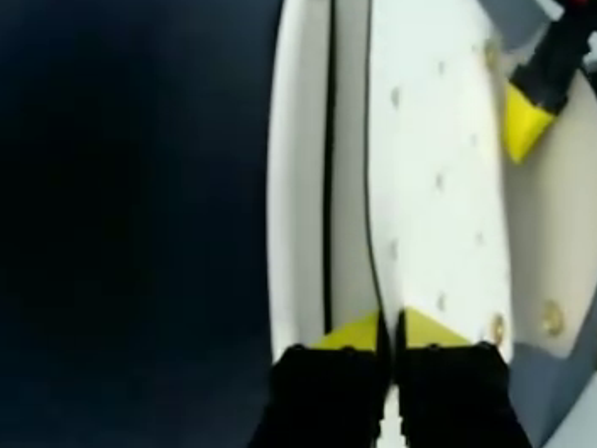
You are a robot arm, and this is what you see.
Seen from the camera, pixel [580, 301] lies at a depth of 0.139 meters.
Of the two, pixel [112, 4] and pixel [577, 437], the farther is pixel [577, 437].
Pixel [328, 234] sits 0.139 meters from the camera.
Seen from the camera, pixel [107, 357] lies at a depth of 0.107 meters.
From where the picture was taken, pixel [291, 249] is about 0.141 meters away.
The depth of pixel [508, 48] is 0.262 meters.
A straight line from pixel [107, 357] to pixel [508, 48] would be 0.367 meters long.
Measured point to point, pixel [580, 301] and pixel [328, 234] are 0.134 meters apart.
